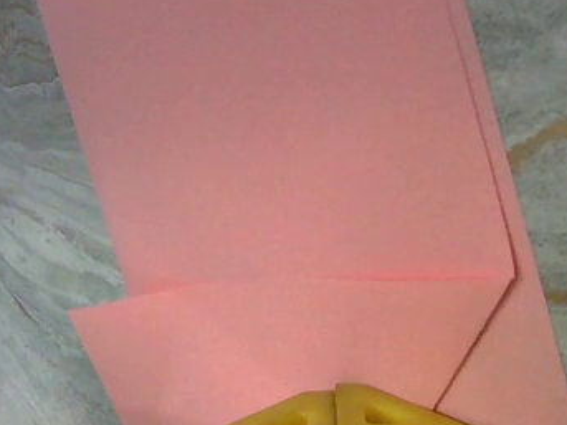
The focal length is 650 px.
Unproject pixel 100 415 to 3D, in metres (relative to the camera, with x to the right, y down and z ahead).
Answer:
(-0.051, 0.057, 0.189)

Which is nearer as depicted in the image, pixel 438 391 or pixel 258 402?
pixel 438 391

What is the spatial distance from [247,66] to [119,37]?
0.123ft

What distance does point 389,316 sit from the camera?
0.269 feet

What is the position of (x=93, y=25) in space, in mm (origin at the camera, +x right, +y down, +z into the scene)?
(-36, -36, 123)

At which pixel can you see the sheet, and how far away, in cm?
(278, 78), 8.6 cm

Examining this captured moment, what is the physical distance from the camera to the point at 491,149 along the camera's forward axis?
0.064 metres

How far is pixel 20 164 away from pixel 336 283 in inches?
4.87

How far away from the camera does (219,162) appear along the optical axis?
0.338 feet

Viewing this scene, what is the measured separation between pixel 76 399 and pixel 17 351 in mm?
54

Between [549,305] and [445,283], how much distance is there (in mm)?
12

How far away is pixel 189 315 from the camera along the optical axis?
0.416 feet

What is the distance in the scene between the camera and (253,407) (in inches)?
4.61

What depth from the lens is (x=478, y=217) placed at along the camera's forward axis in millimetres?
67

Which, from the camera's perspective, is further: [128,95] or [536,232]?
[128,95]

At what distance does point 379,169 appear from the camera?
0.076 meters

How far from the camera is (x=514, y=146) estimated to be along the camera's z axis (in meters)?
0.062

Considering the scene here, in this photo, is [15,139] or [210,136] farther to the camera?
[15,139]
